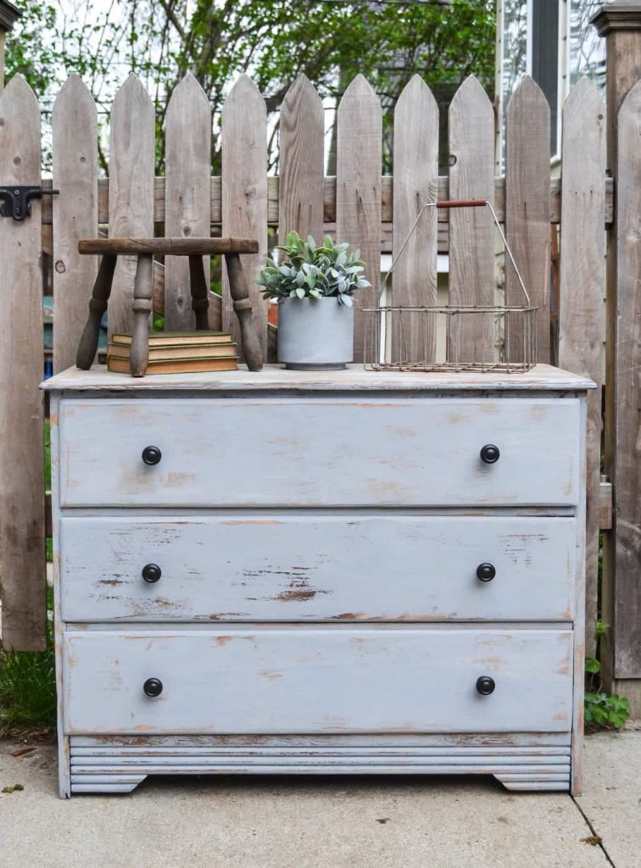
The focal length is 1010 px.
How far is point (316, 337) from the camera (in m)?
2.91
